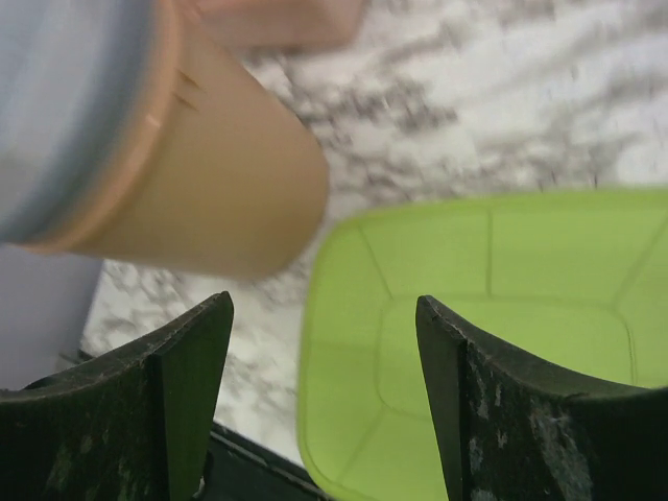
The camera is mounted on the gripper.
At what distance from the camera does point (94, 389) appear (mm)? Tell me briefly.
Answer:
The distance from the camera to point (94, 389) is 70 millimetres.
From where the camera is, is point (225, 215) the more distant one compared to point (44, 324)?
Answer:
No
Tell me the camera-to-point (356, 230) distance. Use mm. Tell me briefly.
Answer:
The z-distance from the camera to point (356, 230) is 351 millimetres.
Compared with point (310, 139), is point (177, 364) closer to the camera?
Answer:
Yes
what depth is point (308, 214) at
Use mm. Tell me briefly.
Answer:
Point (308, 214) sits 440 millimetres from the camera.
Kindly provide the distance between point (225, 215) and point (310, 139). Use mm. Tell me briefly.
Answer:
Taking depth into account, point (225, 215) and point (310, 139) are 161 millimetres apart.
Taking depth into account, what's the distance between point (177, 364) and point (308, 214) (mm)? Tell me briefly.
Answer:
The estimated distance from point (308, 214) to point (177, 364) is 346 millimetres.
